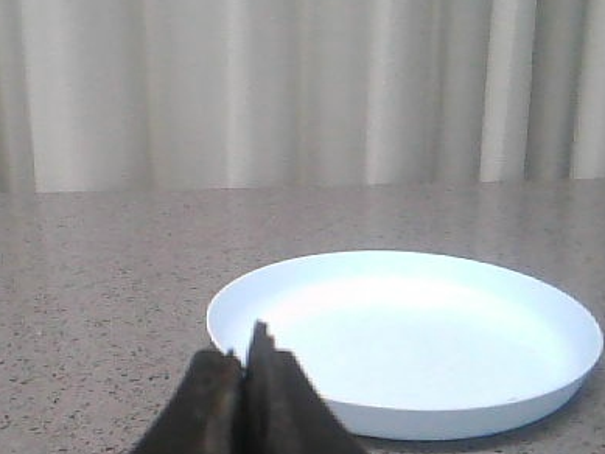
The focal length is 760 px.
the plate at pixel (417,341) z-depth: 0.40 metres
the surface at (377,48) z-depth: 0.71 metres
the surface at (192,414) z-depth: 0.10 metres
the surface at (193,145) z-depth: 0.72 metres
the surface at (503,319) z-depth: 0.42 metres
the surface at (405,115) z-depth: 0.72 metres
